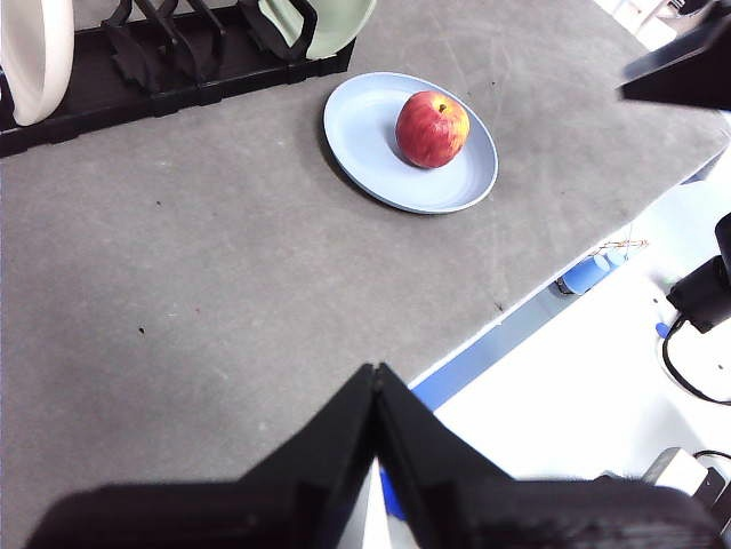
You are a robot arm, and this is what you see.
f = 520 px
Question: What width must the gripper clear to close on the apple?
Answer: Looks like 73 mm.

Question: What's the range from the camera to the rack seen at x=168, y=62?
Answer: Depth: 511 mm.

